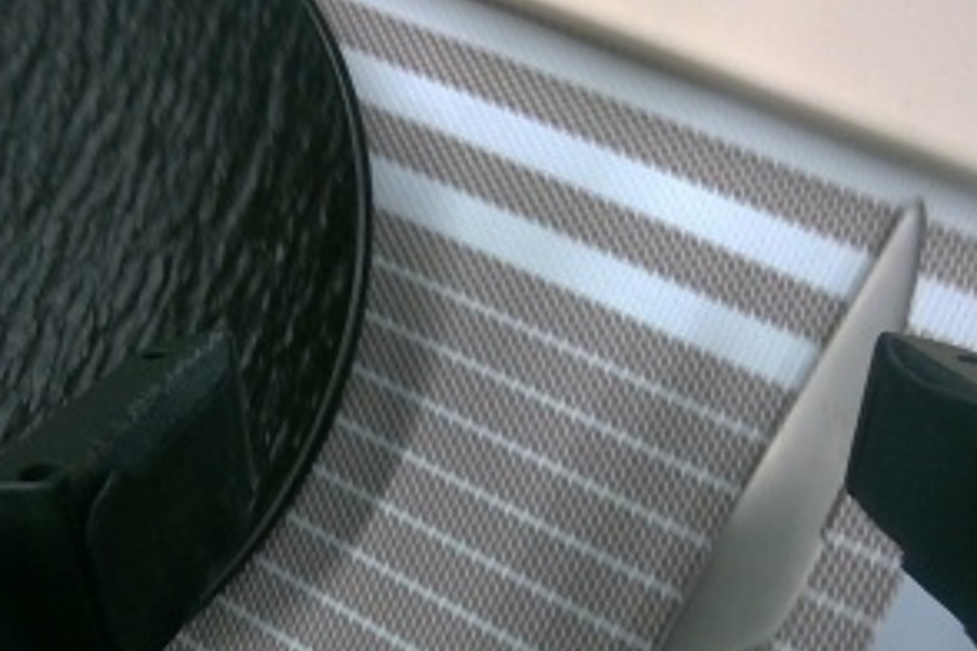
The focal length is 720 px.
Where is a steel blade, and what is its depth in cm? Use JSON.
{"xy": [792, 496], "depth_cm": 15.0}
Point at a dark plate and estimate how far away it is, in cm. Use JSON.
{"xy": [44, 197], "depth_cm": 17.6}
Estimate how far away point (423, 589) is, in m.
0.161
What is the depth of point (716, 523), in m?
0.152
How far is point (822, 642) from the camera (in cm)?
14.7
